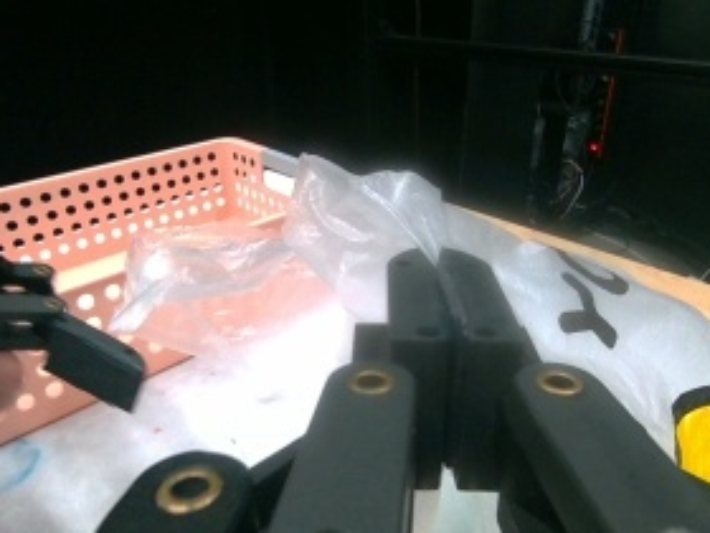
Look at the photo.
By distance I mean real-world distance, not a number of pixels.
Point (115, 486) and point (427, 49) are 118.4 cm apart.
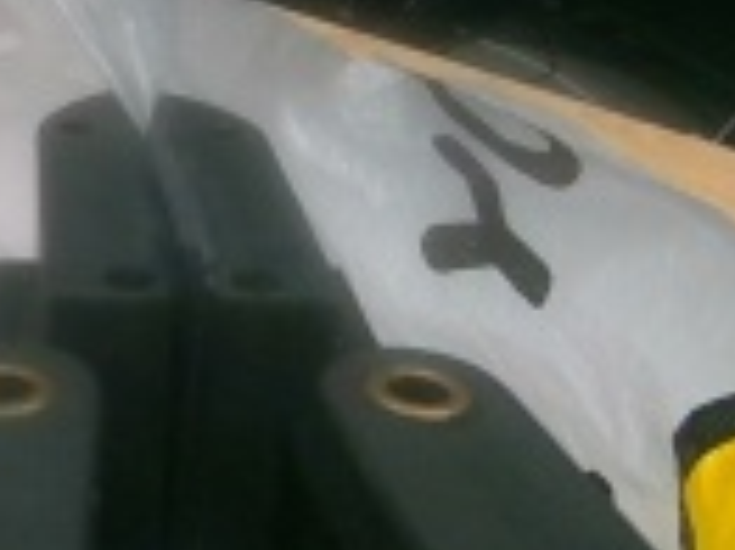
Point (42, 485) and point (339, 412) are 1.8 cm apart.
